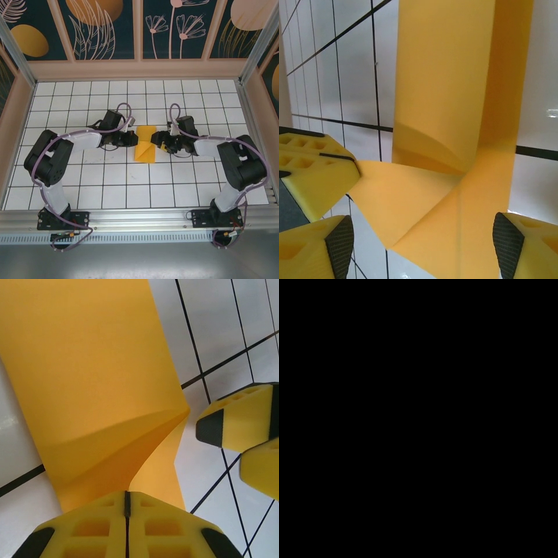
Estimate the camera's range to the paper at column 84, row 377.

0.129 meters

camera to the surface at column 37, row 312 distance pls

0.112 meters

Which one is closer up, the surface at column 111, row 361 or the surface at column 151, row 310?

the surface at column 111, row 361

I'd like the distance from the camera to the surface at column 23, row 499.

0.107 meters

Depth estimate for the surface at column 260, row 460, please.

0.102 meters

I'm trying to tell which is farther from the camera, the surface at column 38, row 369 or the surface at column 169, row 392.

the surface at column 169, row 392

